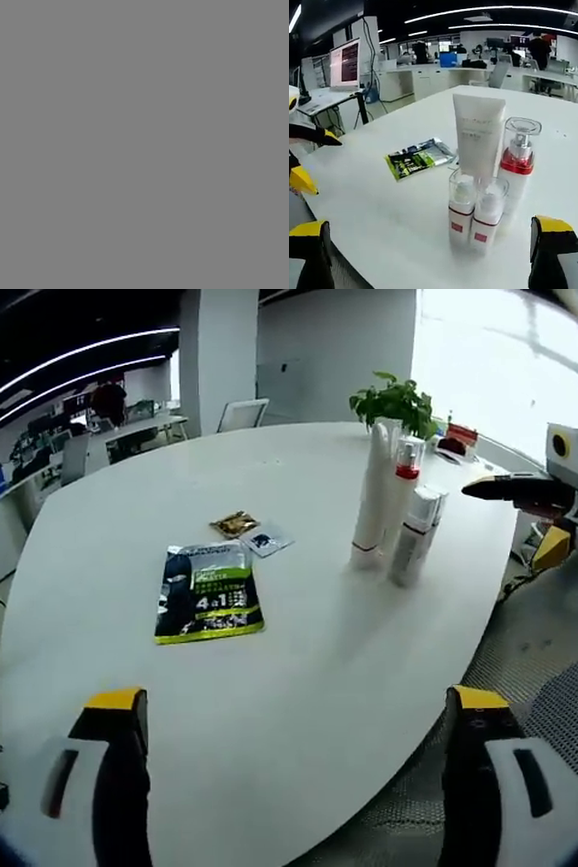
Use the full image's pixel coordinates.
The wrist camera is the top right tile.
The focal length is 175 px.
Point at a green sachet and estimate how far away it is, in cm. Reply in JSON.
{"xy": [412, 163], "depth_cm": 41.0}
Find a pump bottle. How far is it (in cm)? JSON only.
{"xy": [517, 163], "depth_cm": 16.6}
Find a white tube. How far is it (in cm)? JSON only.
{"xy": [478, 143], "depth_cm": 19.6}
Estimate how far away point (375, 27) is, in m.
3.839
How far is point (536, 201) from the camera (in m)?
0.264
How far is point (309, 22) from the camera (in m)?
0.588
